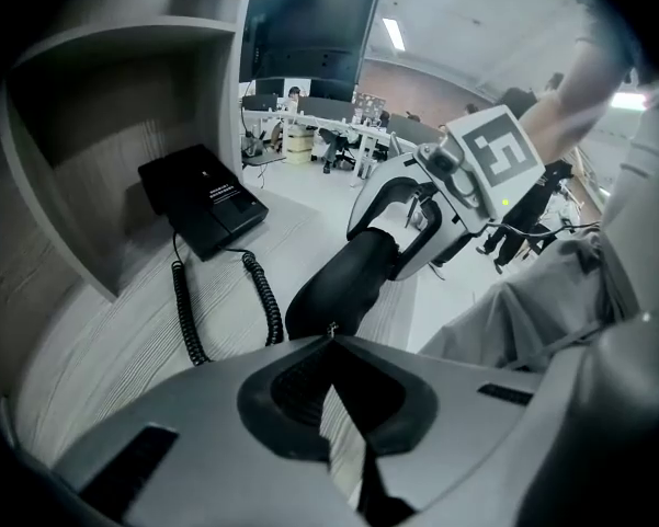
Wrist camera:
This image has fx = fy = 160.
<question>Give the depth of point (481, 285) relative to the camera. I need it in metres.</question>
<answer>1.394 metres</answer>
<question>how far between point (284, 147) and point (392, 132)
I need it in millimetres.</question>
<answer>1718 millimetres</answer>
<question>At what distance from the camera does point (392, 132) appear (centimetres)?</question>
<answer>148.4 centimetres</answer>
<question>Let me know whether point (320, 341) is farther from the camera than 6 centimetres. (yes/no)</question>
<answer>yes</answer>
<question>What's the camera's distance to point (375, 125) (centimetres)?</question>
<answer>170.2 centimetres</answer>
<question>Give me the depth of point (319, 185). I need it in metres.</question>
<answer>2.072 metres</answer>
